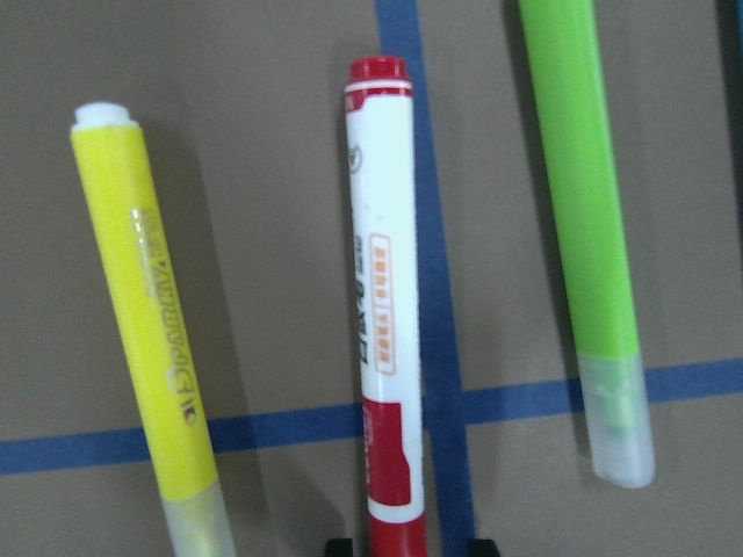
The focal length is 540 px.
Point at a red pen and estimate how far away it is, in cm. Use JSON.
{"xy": [383, 347], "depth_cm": 13.0}
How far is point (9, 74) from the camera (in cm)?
13.2
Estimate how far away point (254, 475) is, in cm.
15.3
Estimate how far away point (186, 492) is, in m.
0.139
